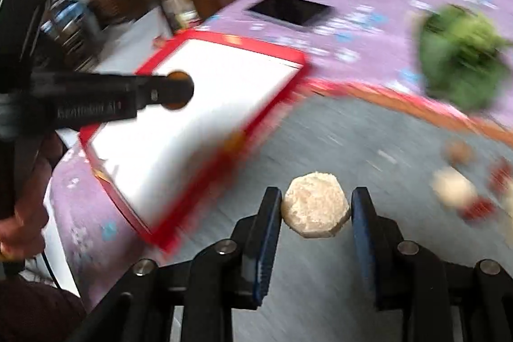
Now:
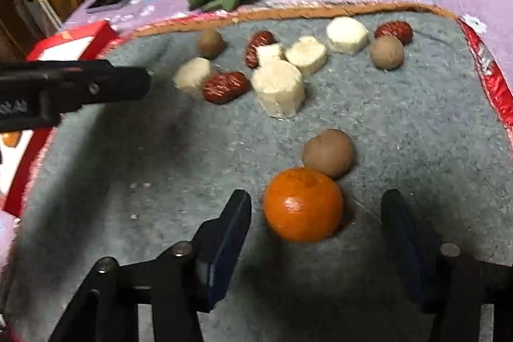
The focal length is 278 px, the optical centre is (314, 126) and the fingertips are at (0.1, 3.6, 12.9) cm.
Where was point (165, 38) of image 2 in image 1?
[394, 114]
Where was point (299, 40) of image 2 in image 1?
out of view
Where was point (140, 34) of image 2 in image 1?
[360, 95]
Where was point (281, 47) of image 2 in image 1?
out of view
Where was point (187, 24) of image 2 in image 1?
[417, 108]
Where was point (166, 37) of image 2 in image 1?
[395, 114]
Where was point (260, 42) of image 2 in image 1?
[505, 173]
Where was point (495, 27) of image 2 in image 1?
out of view
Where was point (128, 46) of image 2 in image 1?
[345, 104]
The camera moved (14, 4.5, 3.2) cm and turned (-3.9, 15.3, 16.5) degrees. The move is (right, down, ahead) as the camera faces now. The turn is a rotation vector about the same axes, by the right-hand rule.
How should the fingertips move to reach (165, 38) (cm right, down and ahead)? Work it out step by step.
Match in image 1: (394, 114)
Lens distortion: too large to triangulate
Estimated depth ≈ 22.4 cm
Right of the camera ≈ -14.0 cm
Down from the camera ≈ -8.3 cm
Offset = (right, down, depth) - fingertips = (-14.0, -8.3, 22.4) - (0.1, 3.6, 12.9) = (-14.1, -11.9, 9.5) cm
Between the fingers? no
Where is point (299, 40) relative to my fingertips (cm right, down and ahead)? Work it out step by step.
Match in image 1: out of view, so can't triangulate
Estimated depth ≈ 17.9 cm
Right of the camera ≈ -1.0 cm
Down from the camera ≈ -5.8 cm
Offset = (right, down, depth) - fingertips = (-1.0, -5.8, 17.9) - (0.1, 3.6, 12.9) = (-1.1, -9.4, 5.0) cm
Between the fingers? no
